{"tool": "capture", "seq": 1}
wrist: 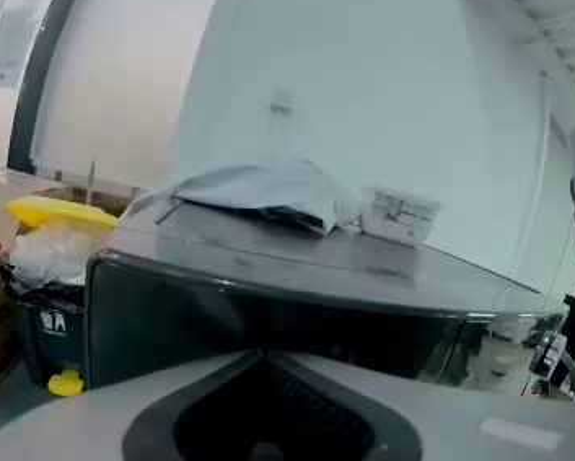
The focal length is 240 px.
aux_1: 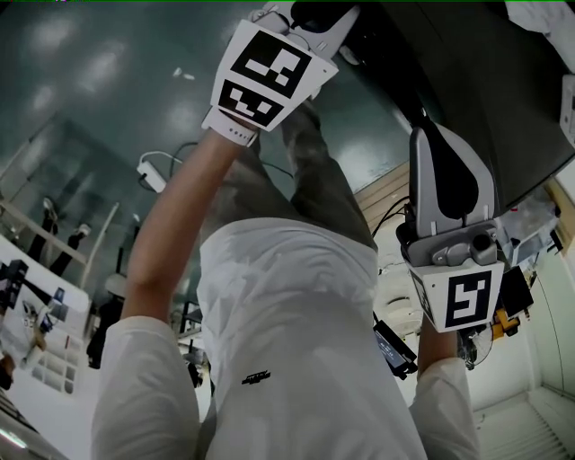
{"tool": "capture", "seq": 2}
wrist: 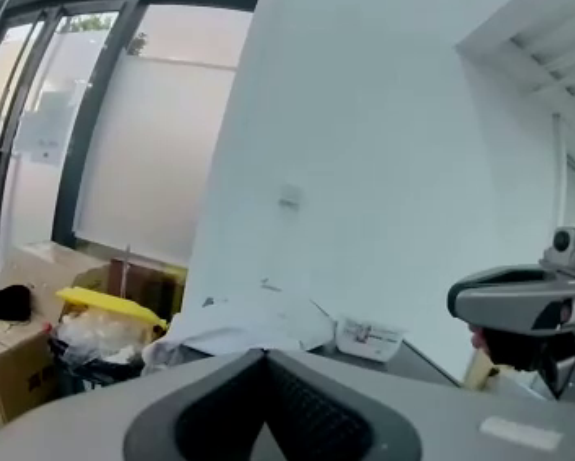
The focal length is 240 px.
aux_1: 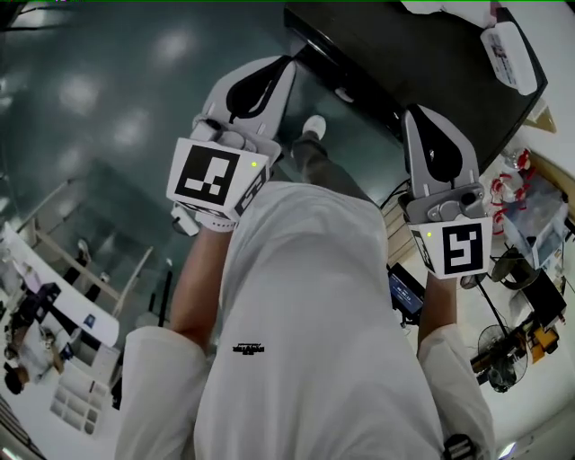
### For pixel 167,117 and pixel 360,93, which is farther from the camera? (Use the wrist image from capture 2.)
pixel 167,117

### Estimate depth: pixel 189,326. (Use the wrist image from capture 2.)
0.42 metres

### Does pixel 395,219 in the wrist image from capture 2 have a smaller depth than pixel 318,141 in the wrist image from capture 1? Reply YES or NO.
NO

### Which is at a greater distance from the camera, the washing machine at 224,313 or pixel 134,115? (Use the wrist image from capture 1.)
pixel 134,115

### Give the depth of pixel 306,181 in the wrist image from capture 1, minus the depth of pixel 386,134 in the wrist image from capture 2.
-0.82 metres

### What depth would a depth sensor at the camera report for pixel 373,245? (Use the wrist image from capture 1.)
0.34 metres

